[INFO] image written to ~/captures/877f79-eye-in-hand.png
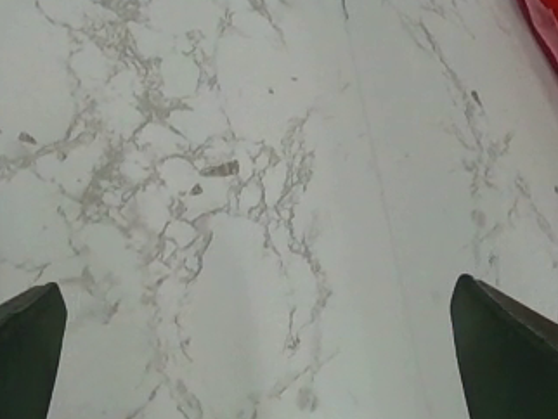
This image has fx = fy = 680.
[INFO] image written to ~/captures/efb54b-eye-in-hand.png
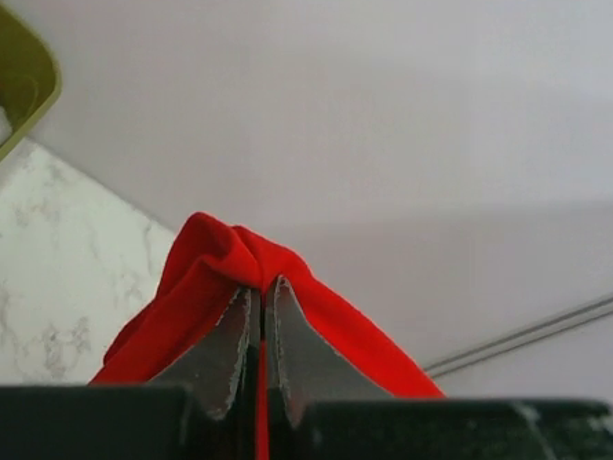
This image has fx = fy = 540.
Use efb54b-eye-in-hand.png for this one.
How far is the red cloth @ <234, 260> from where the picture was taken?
Estimated at 5.6 inches.
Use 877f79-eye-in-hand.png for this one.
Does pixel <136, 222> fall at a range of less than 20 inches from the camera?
yes
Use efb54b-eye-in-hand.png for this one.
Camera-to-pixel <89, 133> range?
Roughly 29.4 inches from the viewpoint.
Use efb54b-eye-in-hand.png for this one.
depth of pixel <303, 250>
It's about 36.2 inches away.
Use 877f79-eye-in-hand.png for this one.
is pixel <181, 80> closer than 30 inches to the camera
yes
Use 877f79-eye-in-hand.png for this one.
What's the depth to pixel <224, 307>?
Roughly 13.9 inches.
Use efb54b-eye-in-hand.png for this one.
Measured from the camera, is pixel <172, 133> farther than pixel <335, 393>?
yes
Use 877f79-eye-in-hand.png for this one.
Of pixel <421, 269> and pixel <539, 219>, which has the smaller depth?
Going with pixel <421, 269>.
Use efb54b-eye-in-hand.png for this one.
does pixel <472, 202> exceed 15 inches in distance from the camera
yes
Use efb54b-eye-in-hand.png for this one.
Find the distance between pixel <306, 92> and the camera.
Its depth is about 27.4 inches.
